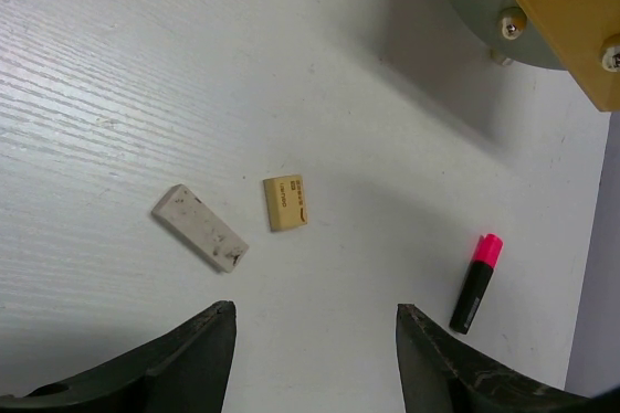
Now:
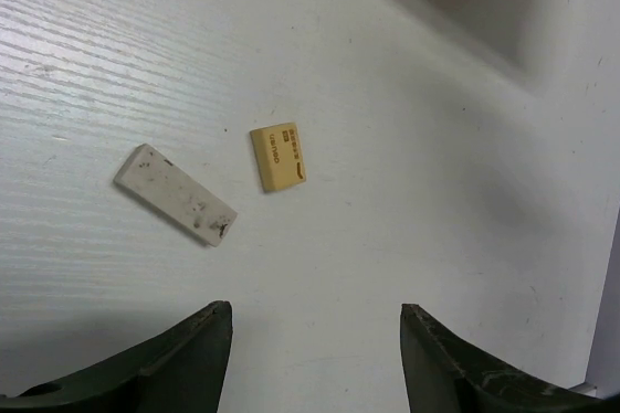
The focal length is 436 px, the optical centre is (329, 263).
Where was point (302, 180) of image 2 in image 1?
[304, 223]
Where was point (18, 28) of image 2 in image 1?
[96, 91]
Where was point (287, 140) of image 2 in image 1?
[294, 189]
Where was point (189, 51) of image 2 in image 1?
[221, 114]
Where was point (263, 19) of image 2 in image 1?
[281, 92]
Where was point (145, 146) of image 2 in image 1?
[181, 186]
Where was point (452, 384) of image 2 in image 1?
on the gripper
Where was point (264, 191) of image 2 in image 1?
[272, 230]
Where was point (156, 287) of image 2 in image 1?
[175, 304]
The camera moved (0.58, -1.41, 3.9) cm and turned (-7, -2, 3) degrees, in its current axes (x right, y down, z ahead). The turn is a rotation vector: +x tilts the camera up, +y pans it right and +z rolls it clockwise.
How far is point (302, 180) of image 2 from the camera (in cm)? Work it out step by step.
In image 1: (304, 223)
Lens distortion: small
With the camera's turn undone = (304, 223) rotated by (7, 2, -3) degrees = (315, 170)
Shift in x = 315 - 302 = 13 px
Pixels from centre = 315 - 329 = -14 px
Depth = (focal length × move right - pixels from centre × move ahead) / shift = (436 × 0.58 - (-14) × 3.9) / 13 = (252.88 - (-54.6)) / 13 = 307.48 / 13 = 23.7 cm
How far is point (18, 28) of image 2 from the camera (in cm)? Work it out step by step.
In image 1: (96, 91)
Lens distortion: small
With the camera's turn undone = (96, 91) rotated by (7, 2, -3) degrees = (93, 43)
Shift in x = 93 - 18 = 75 px
Pixels from centre = 93 - 329 = -236 px
Depth = (focal length × move right - pixels from centre × move ahead) / shift = (436 × 0.58 - (-236) × 3.9) / 75 = (252.88 - (-920.4)) / 75 = 1173.28 / 75 = 15.6 cm
